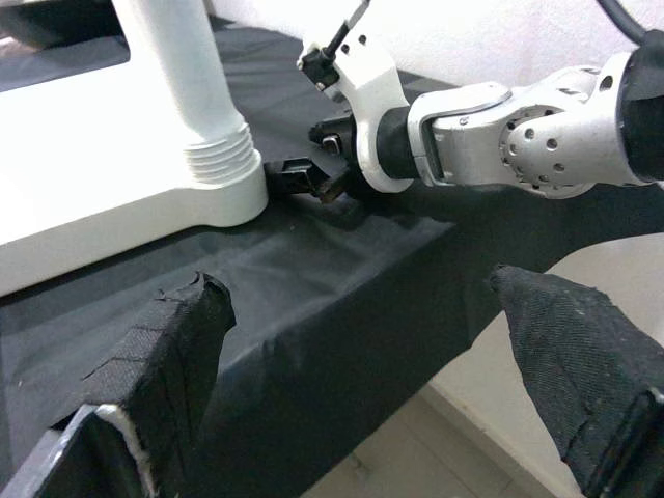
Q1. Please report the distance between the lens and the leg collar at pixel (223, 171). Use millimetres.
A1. Around 293 mm.

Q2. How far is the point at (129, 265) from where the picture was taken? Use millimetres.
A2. Approximately 293 mm.

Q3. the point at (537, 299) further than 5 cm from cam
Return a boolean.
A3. true

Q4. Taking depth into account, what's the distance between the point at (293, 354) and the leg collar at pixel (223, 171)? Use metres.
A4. 0.14 m

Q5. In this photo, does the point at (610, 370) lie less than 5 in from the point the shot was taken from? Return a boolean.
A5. true

